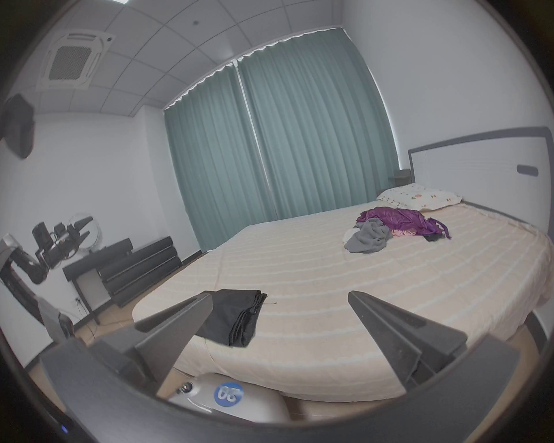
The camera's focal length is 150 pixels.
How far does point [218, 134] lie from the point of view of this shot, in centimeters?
190.6 centimeters
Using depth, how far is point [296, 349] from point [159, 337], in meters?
0.350 meters
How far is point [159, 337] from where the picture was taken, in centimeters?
4.3 centimeters
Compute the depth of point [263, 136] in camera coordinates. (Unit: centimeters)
176.1 centimeters
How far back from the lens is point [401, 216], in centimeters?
61.0 centimeters
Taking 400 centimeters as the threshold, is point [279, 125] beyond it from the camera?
no
